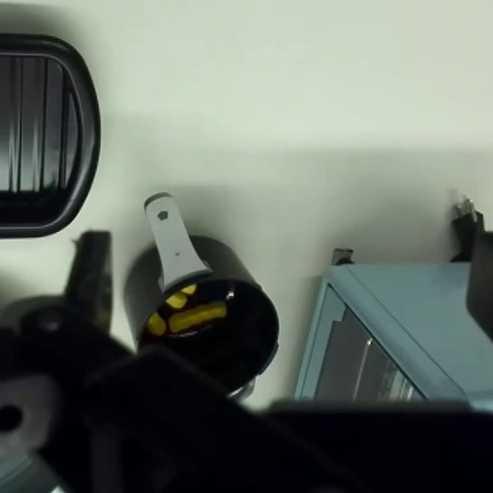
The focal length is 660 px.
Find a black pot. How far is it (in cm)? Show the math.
Position in the image: (200, 310)
Edges: (138, 257), (265, 368)
Size in pixels = √((265 - 138)² + (368 - 257)²) = 169 px
Real size ≈ 13.8 cm
Depth = focal length × real size / size in pixels = 660 × 13.8 / 169 = 53.9 cm
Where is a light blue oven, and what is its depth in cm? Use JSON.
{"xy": [398, 342], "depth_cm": 47.9}
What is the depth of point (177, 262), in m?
0.47
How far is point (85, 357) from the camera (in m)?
0.10
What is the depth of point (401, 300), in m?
0.53
